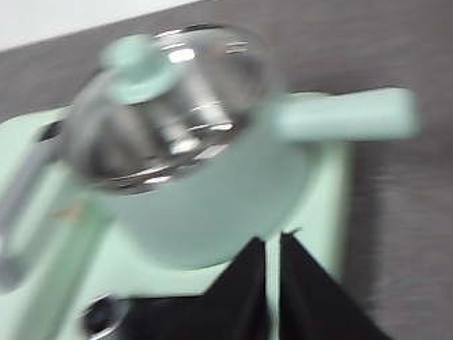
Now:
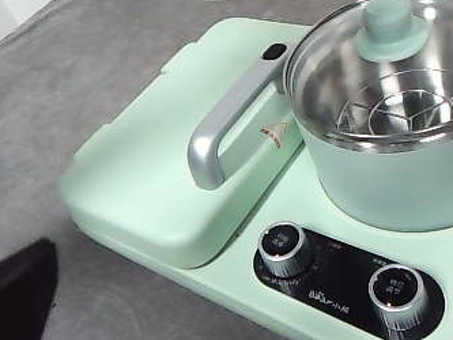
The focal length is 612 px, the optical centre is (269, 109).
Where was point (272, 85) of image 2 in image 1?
[61, 164]
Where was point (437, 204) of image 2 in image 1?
[242, 221]
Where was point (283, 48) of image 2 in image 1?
[60, 124]
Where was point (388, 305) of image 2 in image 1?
hidden
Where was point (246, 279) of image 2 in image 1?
out of view
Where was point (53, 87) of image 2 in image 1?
out of view
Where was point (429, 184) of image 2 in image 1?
[225, 203]
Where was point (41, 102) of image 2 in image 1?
out of view
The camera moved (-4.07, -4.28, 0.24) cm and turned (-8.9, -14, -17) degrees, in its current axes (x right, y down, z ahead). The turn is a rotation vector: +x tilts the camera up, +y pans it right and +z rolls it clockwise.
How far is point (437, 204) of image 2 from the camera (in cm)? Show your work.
Same point in image 1: (242, 221)
Lens distortion: small
With the camera's turn undone = (242, 221) rotated by (8.9, 14, 17) degrees = (373, 136)
Shift in y = 136 - 204 = -68 px
Pixels from centre = 136 - 109 = 27 px
Depth = (focal length * move down - pixels from centre * move ahead) / shift = (612 * (-4.28) - 27 * 0.24) / (-68) = (-2619.36 - 6.48) / (-68) = -2625.84 / (-68) = 38.6 cm
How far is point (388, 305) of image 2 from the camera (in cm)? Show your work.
Same point in image 1: hidden, so can't triangulate
Depth by eye: about 35.9 cm
